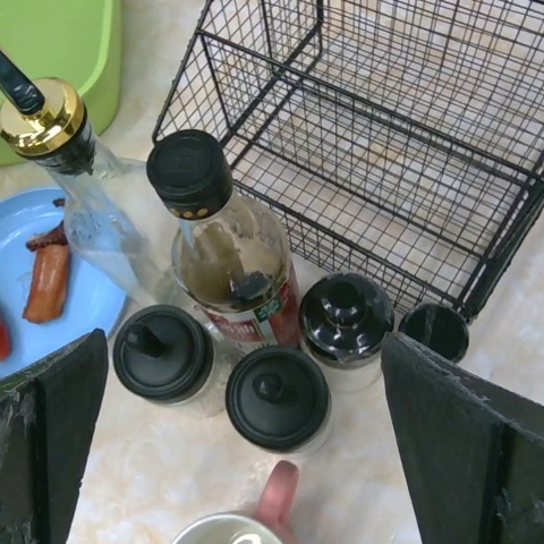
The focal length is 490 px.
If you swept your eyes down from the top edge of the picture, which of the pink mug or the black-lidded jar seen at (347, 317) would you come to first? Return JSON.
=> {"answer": "the black-lidded jar"}
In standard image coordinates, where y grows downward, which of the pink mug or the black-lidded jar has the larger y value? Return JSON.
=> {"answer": "the pink mug"}
